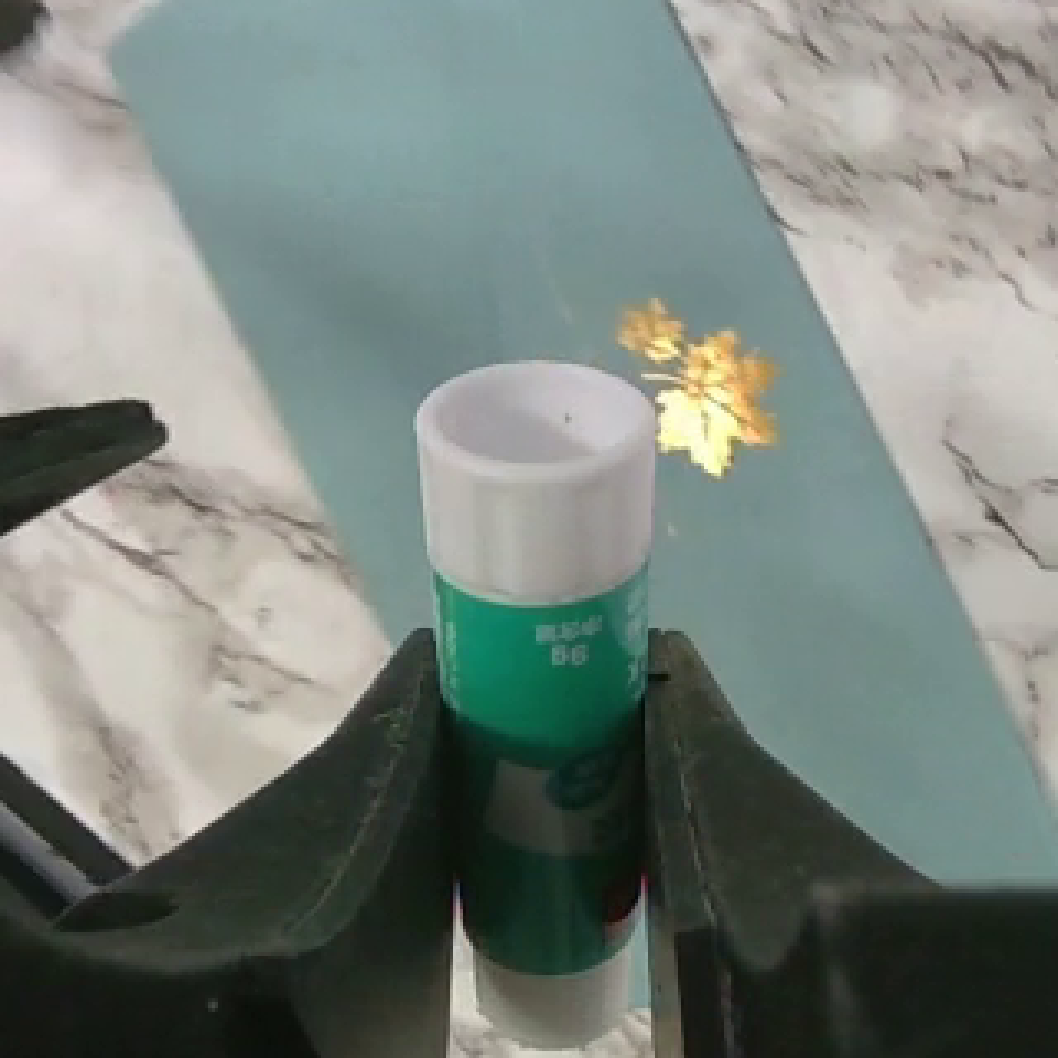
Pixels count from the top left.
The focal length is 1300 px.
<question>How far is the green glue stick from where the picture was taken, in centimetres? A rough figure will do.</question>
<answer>It's about 10 cm away.</answer>
